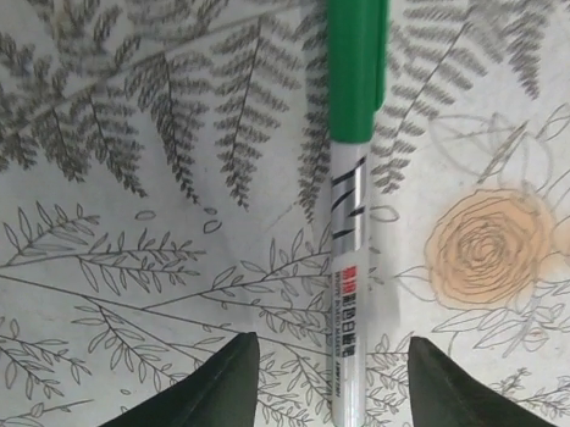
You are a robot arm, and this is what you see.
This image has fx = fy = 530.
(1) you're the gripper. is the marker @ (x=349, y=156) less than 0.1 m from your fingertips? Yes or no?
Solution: yes
